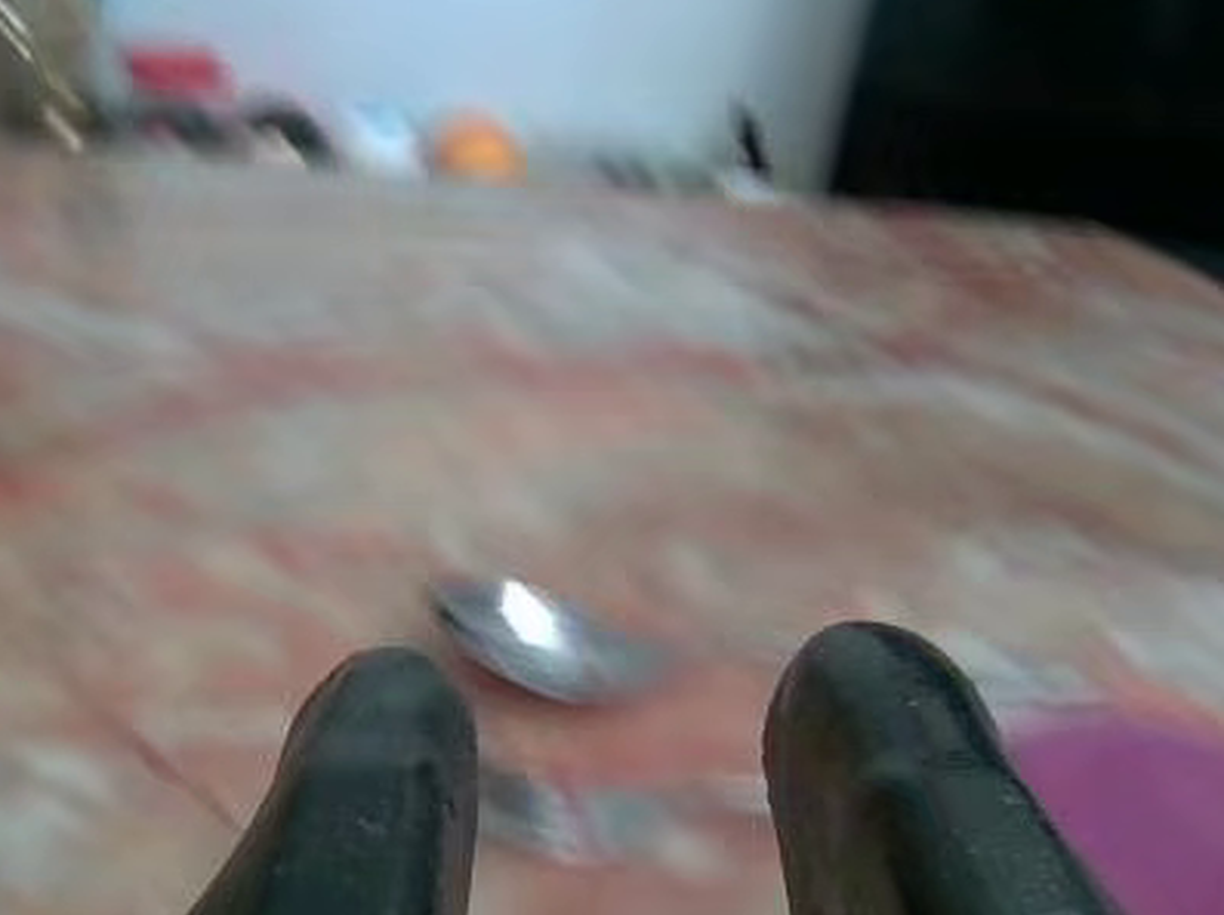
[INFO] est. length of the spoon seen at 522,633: 5.7 cm
